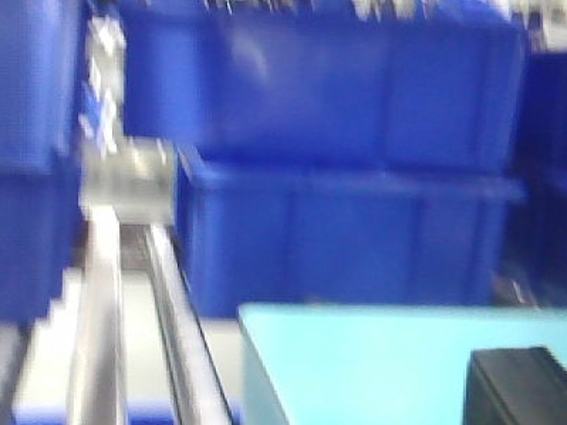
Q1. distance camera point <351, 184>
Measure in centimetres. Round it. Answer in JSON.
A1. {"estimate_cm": 73}

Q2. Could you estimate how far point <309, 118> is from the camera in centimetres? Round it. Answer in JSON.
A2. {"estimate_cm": 76}

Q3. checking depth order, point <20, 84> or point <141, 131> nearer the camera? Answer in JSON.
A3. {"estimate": "point <20, 84>"}

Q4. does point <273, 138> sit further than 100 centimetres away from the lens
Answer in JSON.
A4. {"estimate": false}

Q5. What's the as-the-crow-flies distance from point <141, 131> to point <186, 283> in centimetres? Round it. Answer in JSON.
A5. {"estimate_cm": 18}

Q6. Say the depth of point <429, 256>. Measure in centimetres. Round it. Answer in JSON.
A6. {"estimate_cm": 77}

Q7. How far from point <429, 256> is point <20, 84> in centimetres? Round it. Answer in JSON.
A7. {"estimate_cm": 46}

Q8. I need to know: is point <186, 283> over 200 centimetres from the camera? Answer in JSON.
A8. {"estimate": false}

